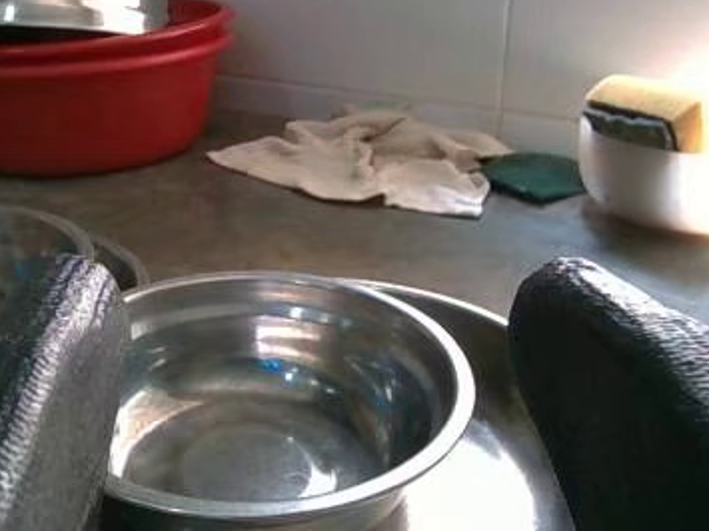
**Question:** Of the two, the spot at (534, 344) and the spot at (160, 270), which one is farther back?
**Answer:** the spot at (160, 270)

**Question:** What's the range from the camera to the spot at (88, 28)? (Unit: meters) Round it.
**Answer:** 0.57 meters

**Question:** how far away is the spot at (534, 344) from the spot at (88, 28)
(Unit: meters) Round it.
**Answer:** 0.55 meters

**Question:** distance from camera to the spot at (256, 314)? (Unit: meters) Round it.
**Answer:** 0.31 meters

**Question:** Give me the range from the camera to the spot at (642, 216). (Unit: meters) Round it.
**Answer:** 0.51 meters

